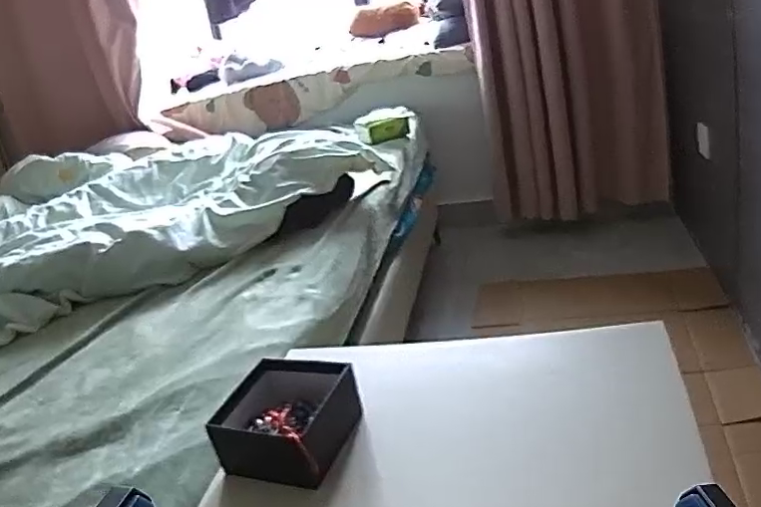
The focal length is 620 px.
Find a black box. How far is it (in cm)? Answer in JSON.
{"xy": [294, 465], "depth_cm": 51.3}
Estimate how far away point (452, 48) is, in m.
1.909
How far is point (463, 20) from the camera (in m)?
1.933
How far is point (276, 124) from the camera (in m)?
2.117
